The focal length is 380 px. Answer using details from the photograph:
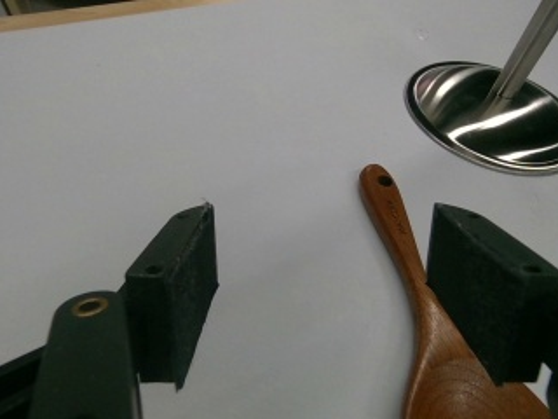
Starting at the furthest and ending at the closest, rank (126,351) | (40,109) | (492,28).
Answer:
(492,28)
(40,109)
(126,351)

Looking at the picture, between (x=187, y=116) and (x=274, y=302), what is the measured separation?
16.2cm

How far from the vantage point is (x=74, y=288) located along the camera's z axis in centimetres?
19.5

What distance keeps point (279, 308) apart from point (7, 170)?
7.65 inches

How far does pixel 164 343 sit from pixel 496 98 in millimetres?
328

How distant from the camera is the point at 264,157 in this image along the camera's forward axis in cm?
26.3

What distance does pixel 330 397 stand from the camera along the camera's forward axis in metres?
0.171

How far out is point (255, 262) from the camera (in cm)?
21.2

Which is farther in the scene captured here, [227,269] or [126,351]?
[227,269]

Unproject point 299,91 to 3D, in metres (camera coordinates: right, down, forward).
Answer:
(0.017, -0.098, 0.315)

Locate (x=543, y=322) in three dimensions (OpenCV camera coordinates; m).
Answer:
(0.049, 0.021, 0.069)

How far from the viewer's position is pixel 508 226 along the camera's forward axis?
0.241 m

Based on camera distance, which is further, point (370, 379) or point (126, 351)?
point (370, 379)

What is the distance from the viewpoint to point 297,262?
213 mm

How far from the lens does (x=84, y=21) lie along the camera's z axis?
0.360 m

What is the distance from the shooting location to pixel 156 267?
0.073 meters

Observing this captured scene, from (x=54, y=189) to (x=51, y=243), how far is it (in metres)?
0.041
